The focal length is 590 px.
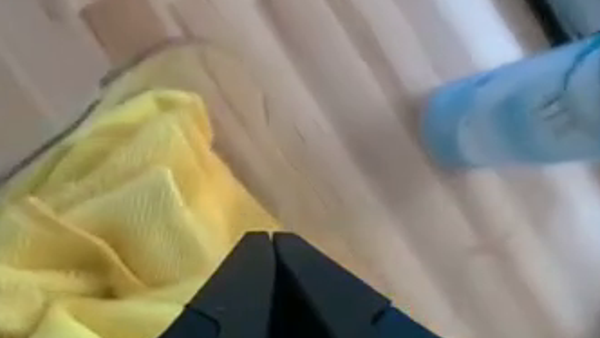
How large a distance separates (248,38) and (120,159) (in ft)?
0.502

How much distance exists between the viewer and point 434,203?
38.7cm

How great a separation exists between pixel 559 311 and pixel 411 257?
0.128 meters

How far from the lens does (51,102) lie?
0.924 feet

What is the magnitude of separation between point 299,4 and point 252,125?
81 millimetres

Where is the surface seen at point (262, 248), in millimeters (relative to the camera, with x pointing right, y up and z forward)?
(-6, -13, 97)

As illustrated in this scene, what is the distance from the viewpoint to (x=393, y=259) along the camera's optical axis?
36.9 centimetres

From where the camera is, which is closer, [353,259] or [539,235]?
[353,259]

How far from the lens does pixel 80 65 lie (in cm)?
29.0

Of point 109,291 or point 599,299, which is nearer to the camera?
point 109,291

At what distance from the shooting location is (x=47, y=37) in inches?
11.14

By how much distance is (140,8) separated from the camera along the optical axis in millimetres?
307

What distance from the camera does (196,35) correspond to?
32.1 cm

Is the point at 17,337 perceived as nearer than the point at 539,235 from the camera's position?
Yes

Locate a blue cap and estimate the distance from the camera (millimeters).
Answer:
[452, 123], 359 millimeters

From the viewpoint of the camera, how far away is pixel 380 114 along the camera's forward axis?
14.70 inches

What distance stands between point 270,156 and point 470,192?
5.71 inches

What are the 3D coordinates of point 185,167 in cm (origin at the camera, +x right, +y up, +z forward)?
(-4.4, 0.1, 22.1)
